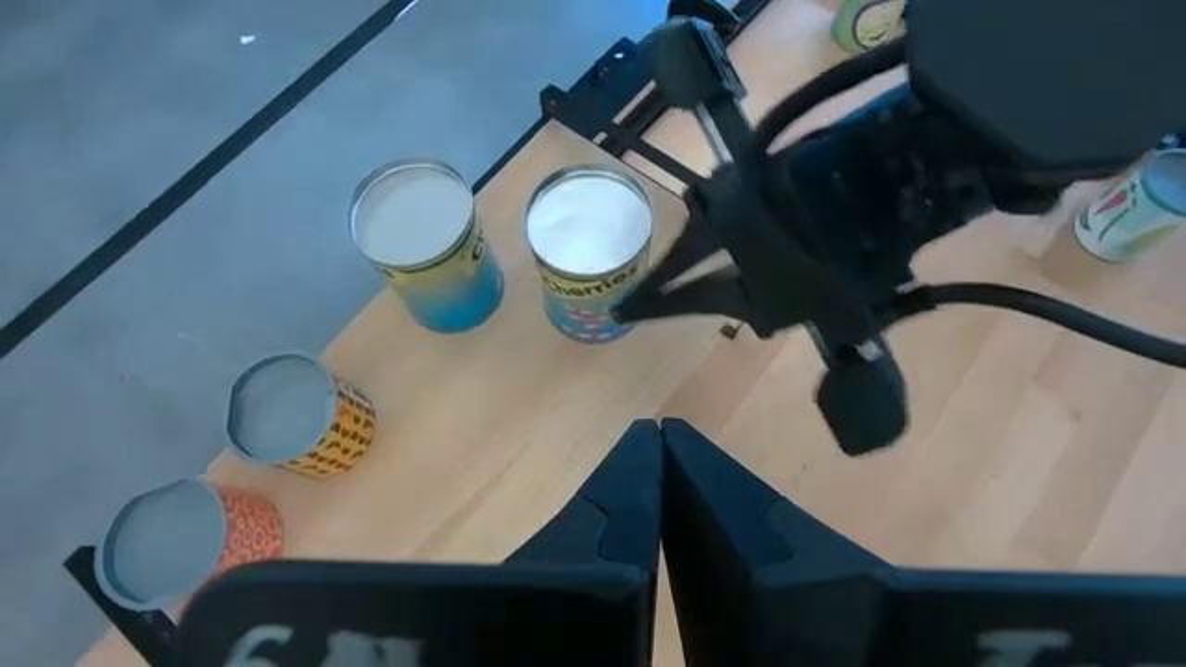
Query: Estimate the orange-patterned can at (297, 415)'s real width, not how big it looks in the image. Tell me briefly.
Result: Around 79 millimeters, I'd say.
